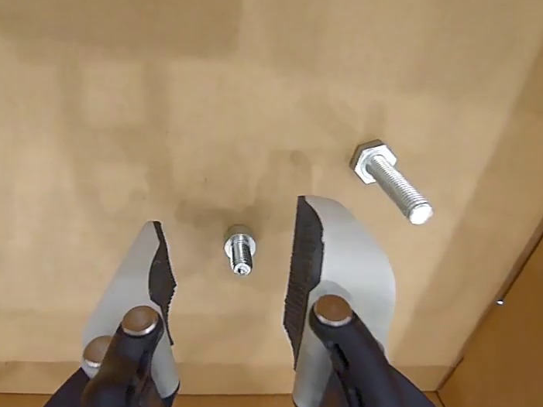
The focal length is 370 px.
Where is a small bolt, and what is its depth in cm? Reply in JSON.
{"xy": [238, 253], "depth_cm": 13.6}
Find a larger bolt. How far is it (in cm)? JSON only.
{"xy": [391, 180], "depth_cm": 11.5}
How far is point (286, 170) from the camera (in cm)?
13.3
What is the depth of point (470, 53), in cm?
11.6
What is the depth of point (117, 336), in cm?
8.4
